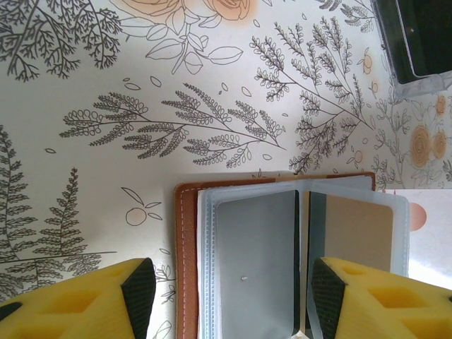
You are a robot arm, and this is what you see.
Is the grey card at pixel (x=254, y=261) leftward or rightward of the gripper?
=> right
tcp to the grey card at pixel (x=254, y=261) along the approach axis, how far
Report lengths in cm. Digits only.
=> 3.6
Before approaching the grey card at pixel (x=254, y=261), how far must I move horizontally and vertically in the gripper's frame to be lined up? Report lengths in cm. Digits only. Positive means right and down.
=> [1.1, 3.1]
